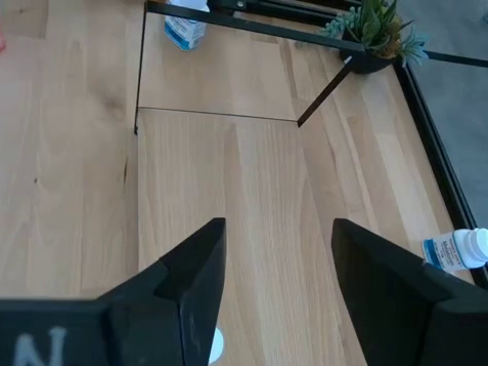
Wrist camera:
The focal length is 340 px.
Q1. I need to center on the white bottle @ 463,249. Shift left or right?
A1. right

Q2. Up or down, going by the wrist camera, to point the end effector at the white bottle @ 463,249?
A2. down

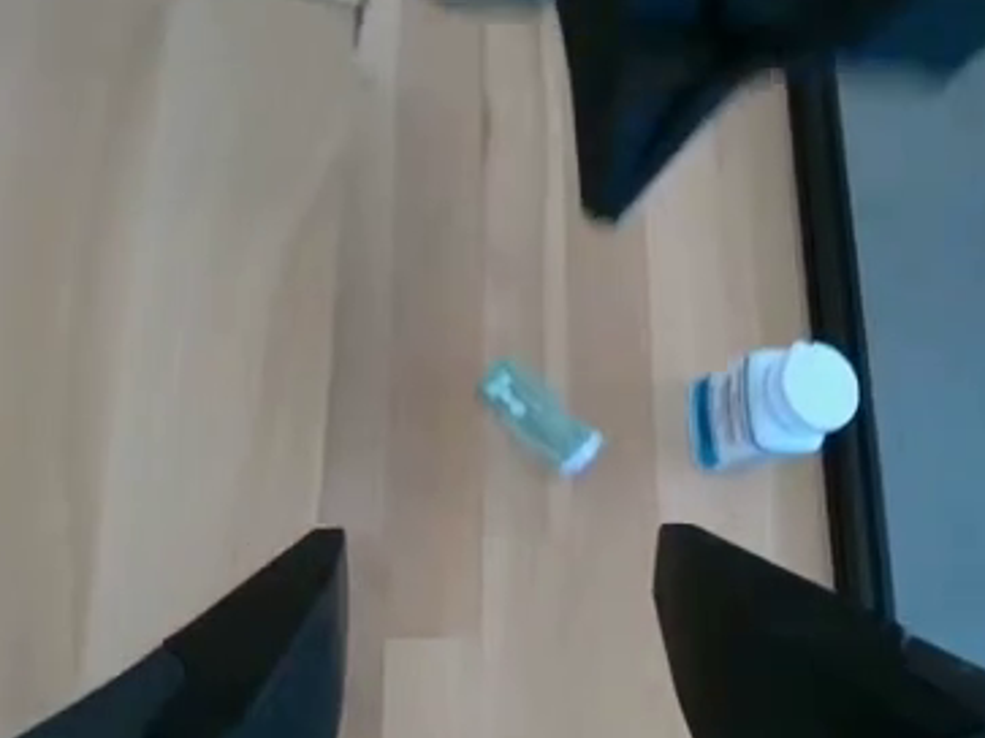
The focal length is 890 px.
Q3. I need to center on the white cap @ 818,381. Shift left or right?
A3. right

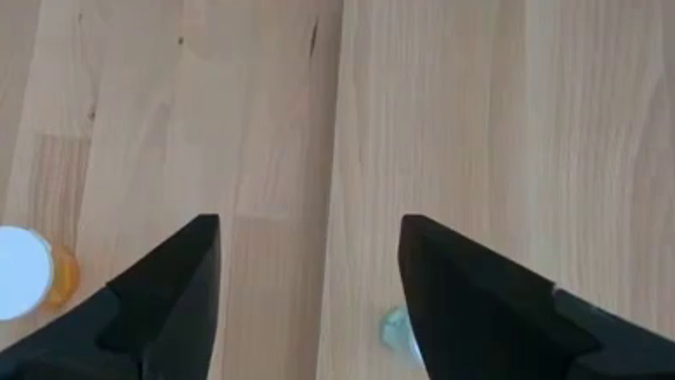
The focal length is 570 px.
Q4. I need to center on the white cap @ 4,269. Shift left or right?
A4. left

